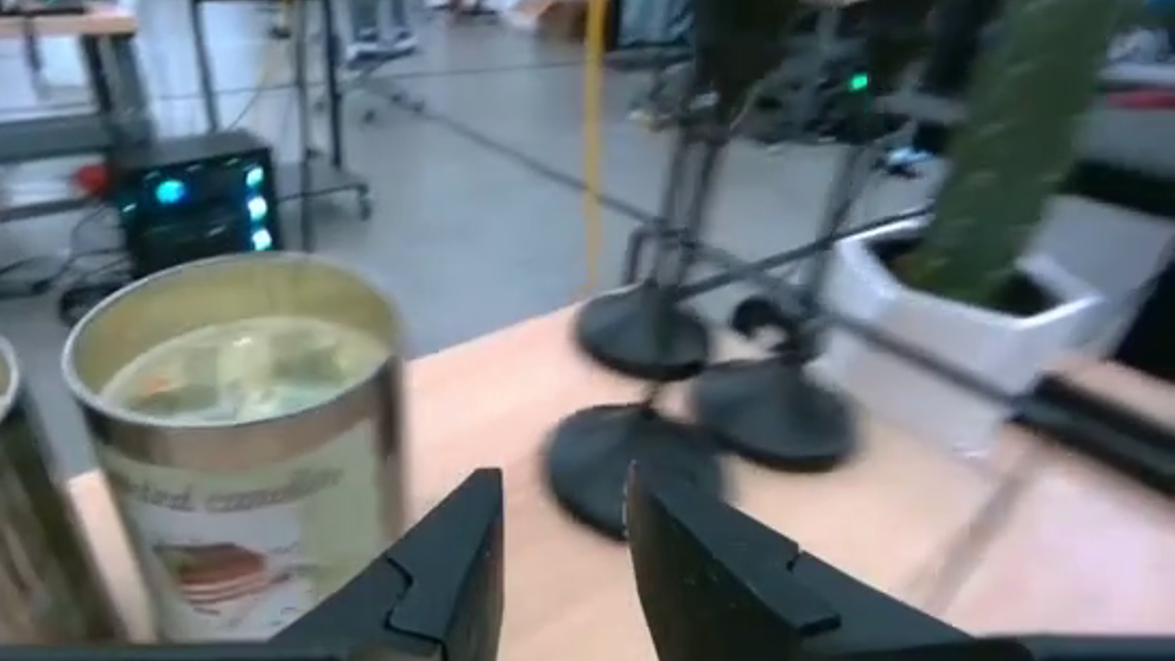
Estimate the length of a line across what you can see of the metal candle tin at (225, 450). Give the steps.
Physical size ≈ 6.5 cm
Edges: (113, 491), (399, 389)
Size in pixels = √((399 − 113)² + (491 − 389)²) = 304 px
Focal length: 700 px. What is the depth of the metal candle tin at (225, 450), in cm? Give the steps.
Depth = focal length × physical size ÷ size in pixels = 700 × 6.5 ÷ 304 = 15.0 cm
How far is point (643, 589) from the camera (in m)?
0.097
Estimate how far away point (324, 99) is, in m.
3.192
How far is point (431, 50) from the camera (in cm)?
506.5
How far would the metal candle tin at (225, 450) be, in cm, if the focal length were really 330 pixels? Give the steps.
Depth = focal length × physical size ÷ size in pixels = 330 × 6.5 ÷ 304 = 7.1 cm
